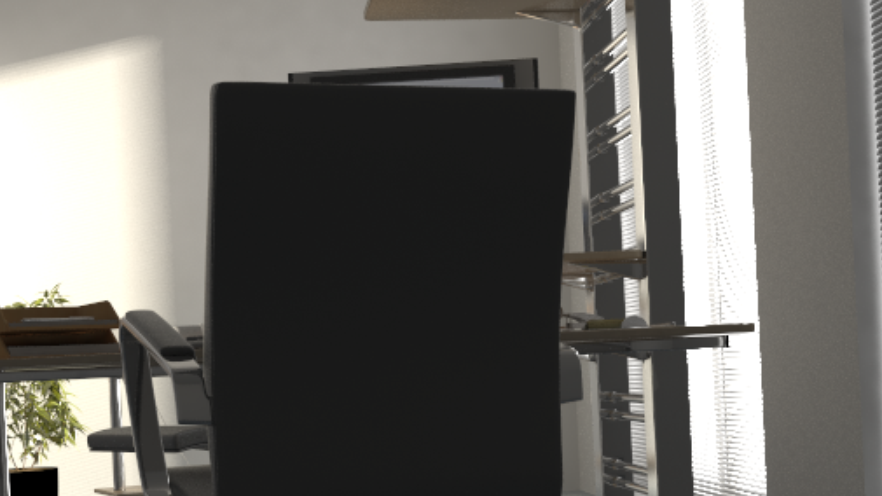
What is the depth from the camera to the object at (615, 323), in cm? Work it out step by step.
Edges: (583, 323), (647, 322)
Physical size across the view ≈ 11.8 cm
Size in pixels = √((647 − 583)² + (323 − 322)²) = 64 px
Focal length ≈ 1550 px
Depth = focal length × physical size / size in pixels = 1550 × 11.8 / 64 = 285.8 cm
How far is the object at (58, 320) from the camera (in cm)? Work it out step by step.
Edges: (20, 323), (94, 320)
Physical size across the view ≈ 14.4 cm
Size in pixels = √((94 − 20)² + (323 − 320)²) = 74 px
Depth = focal length × physical size / size in pixels = 1550 × 14.4 / 74 = 301.6 cm
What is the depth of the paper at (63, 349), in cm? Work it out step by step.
Edges: (8, 351), (119, 349)
Physical size across the view ≈ 22.4 cm
Size in pixels = √((119 − 8)² + (351 − 349)²) = 111 px
Depth = focal length × physical size / size in pixels = 1550 × 22.4 / 111 = 312.8 cm
